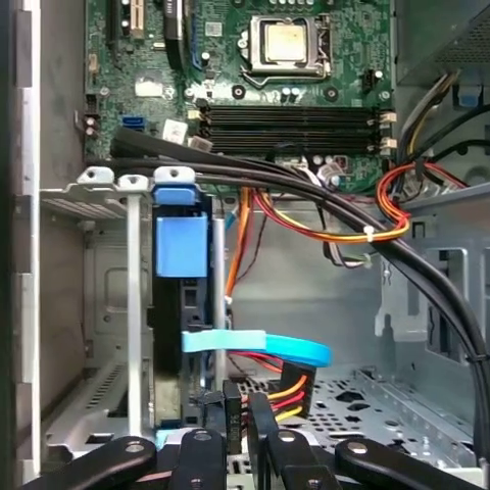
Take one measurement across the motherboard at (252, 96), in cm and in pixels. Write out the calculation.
Real size ≈ 24.1 cm
Endpoints: (86, 96), (391, 96)
Size in pixels = 391 − 86 = 305 px
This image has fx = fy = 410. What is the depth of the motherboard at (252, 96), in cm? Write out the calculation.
Distance = focal length × real size ÷ size in pixels = 410 × 24.1 ÷ 305 = 32.4 cm
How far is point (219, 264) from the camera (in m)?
0.186
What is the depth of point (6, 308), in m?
0.156
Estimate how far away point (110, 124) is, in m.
0.314
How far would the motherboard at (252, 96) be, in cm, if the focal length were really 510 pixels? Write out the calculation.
Distance = focal length × real size ÷ size in pixels = 510 × 24.1 ÷ 305 = 40.3 cm
